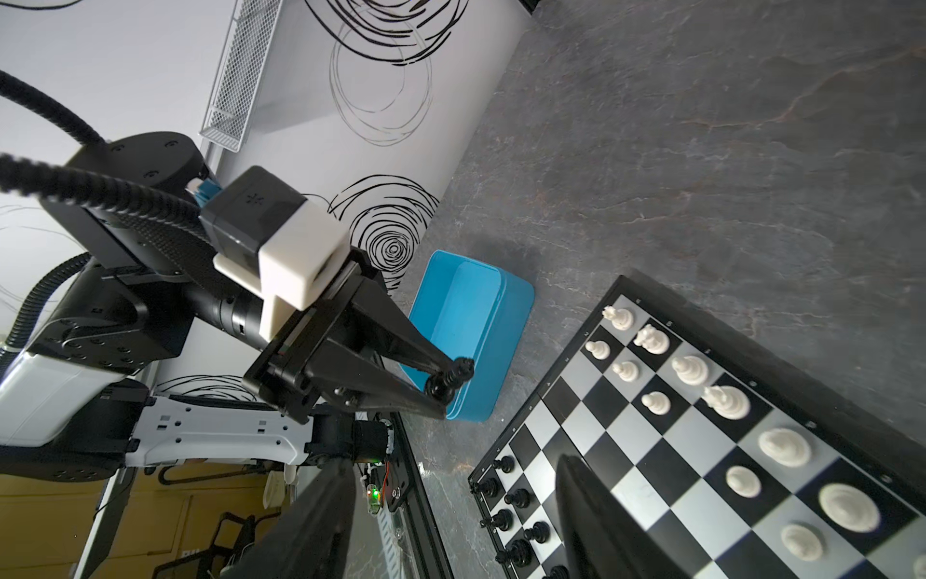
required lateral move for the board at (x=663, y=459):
Right
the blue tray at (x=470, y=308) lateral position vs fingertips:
Right by 0.032 metres
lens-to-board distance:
0.242 metres
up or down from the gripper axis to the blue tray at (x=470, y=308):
Down
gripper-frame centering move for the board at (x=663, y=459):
Right by 0.161 metres; down by 0.129 metres
